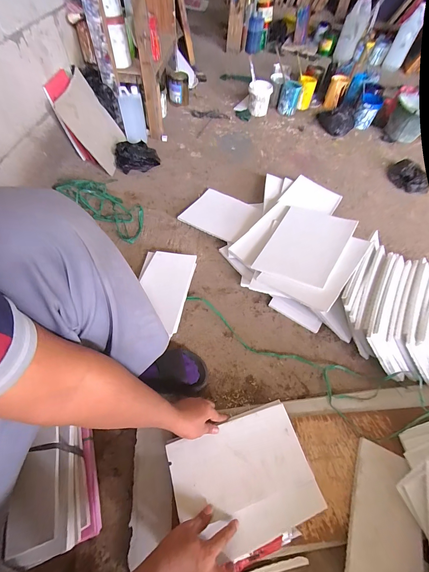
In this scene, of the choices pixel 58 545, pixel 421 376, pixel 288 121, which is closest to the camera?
pixel 58 545

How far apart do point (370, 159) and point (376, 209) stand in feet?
1.14

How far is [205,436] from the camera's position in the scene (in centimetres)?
56.5

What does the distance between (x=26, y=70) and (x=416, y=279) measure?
52.02 inches

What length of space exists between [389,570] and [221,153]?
1380 mm

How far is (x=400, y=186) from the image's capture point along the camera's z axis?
110.5cm

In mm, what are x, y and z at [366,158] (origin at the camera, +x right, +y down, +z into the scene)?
(733, -616, 1210)

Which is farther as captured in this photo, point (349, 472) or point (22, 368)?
point (349, 472)

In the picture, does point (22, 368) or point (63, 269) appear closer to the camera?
point (22, 368)

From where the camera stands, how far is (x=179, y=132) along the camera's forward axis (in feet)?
4.04

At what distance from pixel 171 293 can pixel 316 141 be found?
1.13 meters

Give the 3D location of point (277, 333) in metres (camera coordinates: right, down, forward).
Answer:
(0.187, 0.142, 0.746)

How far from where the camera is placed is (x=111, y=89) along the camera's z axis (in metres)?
1.02

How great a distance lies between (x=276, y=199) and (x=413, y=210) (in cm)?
59.5

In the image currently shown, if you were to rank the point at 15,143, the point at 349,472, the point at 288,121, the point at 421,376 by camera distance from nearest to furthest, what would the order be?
the point at 349,472 < the point at 421,376 < the point at 15,143 < the point at 288,121

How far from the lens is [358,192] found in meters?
1.07

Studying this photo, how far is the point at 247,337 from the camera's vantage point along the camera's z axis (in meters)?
0.73

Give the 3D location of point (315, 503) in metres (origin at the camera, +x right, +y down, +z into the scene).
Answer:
(0.205, 0.440, 0.508)

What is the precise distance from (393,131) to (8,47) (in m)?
1.58

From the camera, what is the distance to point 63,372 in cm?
28.7

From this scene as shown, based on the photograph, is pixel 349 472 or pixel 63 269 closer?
pixel 63 269

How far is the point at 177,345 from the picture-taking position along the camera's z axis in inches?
28.23

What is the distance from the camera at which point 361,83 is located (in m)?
1.32
